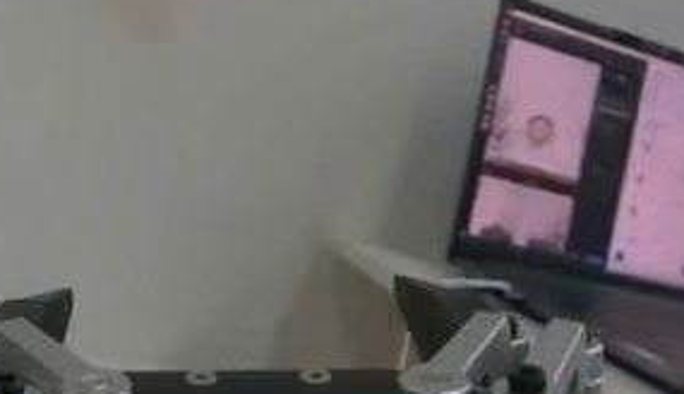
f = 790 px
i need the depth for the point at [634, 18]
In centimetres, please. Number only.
90.6
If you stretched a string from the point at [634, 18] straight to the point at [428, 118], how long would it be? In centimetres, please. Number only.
26.8
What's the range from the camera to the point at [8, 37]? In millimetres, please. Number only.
636
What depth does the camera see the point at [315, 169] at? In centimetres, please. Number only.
78.3
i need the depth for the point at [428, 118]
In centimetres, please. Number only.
82.5
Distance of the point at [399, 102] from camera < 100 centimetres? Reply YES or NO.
YES
